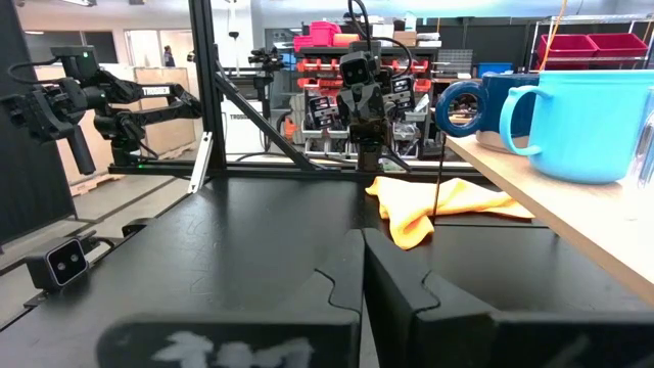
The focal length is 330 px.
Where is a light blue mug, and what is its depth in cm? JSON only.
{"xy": [587, 122], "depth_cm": 26.8}
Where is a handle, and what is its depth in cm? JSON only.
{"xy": [460, 88], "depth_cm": 39.0}
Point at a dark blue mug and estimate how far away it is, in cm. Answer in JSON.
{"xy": [492, 91], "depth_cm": 38.4}
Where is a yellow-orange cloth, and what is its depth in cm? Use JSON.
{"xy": [405, 197], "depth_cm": 58.1}
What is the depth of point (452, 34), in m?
3.481
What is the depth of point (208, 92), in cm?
73.3
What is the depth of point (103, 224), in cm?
238.3
